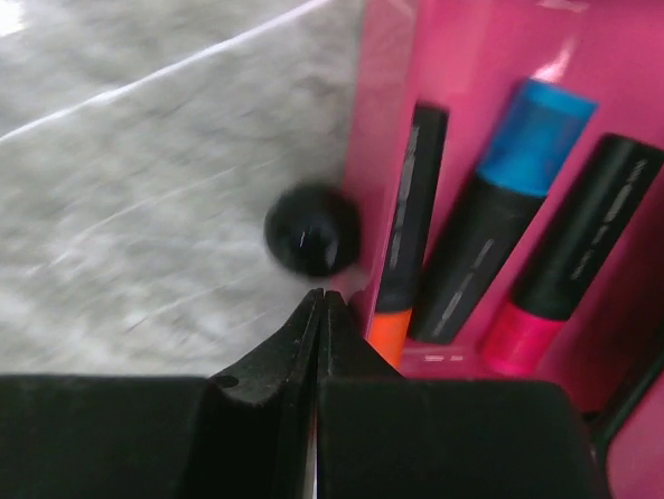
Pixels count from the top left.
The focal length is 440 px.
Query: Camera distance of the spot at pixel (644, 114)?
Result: 15.3 cm or so.
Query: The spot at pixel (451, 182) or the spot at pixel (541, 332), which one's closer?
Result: The spot at pixel (451, 182) is nearer.
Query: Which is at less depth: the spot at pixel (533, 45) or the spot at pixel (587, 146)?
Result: The spot at pixel (533, 45).
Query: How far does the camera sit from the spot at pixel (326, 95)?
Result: I'd estimate 13.8 cm.
